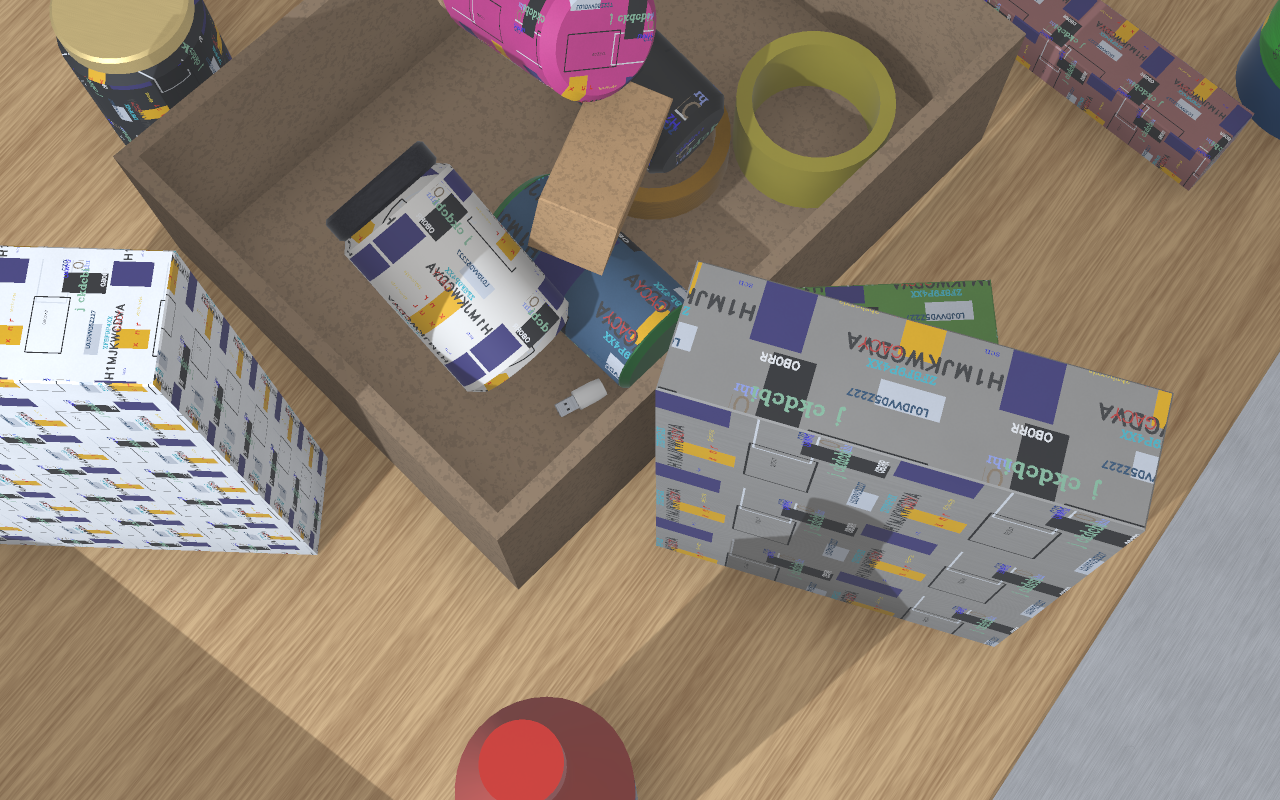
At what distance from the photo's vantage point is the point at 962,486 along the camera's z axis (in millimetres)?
595

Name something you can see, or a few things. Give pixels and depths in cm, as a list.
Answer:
- jar [450, 269]: 78.0 cm
- plug [582, 397]: 87.1 cm

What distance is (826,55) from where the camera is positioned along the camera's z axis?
91.3 centimetres

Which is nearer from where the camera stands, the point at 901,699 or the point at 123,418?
the point at 123,418

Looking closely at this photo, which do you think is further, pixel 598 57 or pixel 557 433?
pixel 557 433

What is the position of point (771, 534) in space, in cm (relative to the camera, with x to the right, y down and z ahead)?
(6.6, 6.8, 75.5)

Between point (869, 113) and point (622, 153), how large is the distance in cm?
20.2

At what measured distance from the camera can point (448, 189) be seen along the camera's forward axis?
78.5 cm

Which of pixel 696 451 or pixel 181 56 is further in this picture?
pixel 181 56

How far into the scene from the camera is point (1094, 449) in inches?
23.14

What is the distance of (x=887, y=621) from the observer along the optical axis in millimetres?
843

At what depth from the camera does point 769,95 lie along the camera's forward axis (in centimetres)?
94.4

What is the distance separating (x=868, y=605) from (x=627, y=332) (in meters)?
0.20

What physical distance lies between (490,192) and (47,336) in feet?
1.25

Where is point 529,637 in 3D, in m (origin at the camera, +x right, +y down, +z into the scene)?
(-0.062, 0.133, 0.842)

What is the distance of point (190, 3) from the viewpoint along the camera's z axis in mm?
843

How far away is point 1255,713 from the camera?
1469 millimetres

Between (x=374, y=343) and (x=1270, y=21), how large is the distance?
56.9 centimetres
